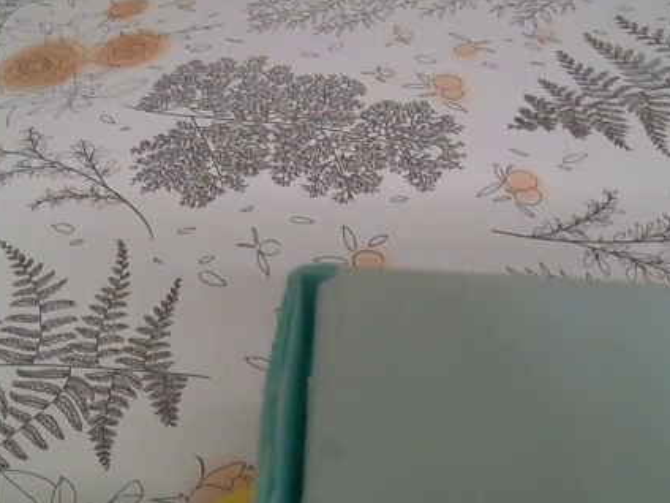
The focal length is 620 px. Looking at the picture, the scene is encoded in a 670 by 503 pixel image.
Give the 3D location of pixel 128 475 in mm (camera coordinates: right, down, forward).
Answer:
(-52, 56, 148)

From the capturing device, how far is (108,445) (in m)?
0.154

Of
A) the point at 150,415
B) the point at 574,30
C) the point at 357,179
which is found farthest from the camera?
the point at 574,30

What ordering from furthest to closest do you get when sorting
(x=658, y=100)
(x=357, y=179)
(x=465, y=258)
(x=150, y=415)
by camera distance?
(x=658, y=100) → (x=357, y=179) → (x=465, y=258) → (x=150, y=415)

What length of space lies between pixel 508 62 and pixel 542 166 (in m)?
0.062

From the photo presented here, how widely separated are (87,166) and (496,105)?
0.155 metres

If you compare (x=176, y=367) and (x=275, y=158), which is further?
(x=275, y=158)

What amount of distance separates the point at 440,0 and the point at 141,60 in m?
0.138

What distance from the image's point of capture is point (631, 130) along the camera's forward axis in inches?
8.91

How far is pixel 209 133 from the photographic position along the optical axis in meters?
0.236

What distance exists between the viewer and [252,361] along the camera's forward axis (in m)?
0.169

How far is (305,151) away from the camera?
8.92 inches

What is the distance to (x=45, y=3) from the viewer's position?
0.312 m

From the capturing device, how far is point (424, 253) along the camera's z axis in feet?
0.630

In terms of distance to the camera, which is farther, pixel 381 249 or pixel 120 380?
pixel 381 249

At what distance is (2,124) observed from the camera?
0.809 feet

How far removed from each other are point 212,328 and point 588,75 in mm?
176

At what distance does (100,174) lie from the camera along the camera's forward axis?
0.223m

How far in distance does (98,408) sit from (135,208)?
0.077 metres

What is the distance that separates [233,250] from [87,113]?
4.06 inches

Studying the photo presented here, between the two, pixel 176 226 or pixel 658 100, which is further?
pixel 658 100

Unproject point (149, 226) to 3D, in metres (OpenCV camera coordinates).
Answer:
(-0.063, -0.008, 0.205)

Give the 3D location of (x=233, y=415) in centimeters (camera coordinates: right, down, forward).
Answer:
(-2.7, 4.3, 15.9)
